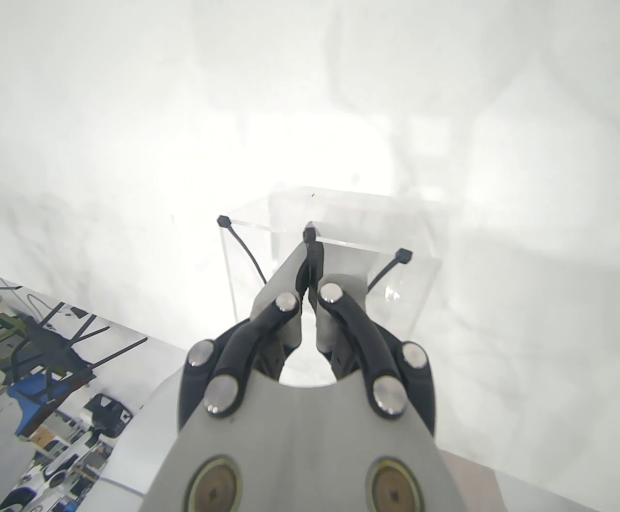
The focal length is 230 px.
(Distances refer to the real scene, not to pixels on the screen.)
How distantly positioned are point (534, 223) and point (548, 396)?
0.395 ft

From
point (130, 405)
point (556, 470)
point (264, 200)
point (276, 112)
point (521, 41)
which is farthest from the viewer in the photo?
point (130, 405)

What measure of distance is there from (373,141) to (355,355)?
0.294ft

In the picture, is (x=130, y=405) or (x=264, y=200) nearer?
(x=264, y=200)

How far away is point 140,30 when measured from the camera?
0.110m

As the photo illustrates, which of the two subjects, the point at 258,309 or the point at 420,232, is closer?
the point at 258,309

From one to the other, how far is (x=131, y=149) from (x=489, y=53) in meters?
0.200

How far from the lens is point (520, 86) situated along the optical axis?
7.9cm

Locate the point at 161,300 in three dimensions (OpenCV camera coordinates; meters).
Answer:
(-0.158, 0.059, 0.224)

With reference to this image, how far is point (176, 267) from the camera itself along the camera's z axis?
19.0 cm

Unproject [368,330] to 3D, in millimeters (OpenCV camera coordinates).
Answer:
(19, 29, 74)

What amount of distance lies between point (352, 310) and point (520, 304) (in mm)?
100

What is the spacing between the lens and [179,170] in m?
0.143

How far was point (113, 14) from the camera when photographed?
0.111 meters

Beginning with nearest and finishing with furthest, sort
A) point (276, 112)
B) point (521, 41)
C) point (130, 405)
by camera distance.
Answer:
point (521, 41)
point (276, 112)
point (130, 405)

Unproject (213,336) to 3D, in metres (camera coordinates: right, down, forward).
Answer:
(-0.103, 0.096, 0.224)

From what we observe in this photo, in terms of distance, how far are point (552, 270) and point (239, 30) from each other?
18.2cm

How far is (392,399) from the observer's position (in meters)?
0.053

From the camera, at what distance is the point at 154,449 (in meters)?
0.324

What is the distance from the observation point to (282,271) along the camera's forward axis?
0.345ft

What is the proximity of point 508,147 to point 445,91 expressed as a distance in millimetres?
34

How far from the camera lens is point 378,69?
0.090m

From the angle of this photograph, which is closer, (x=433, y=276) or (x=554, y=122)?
(x=554, y=122)
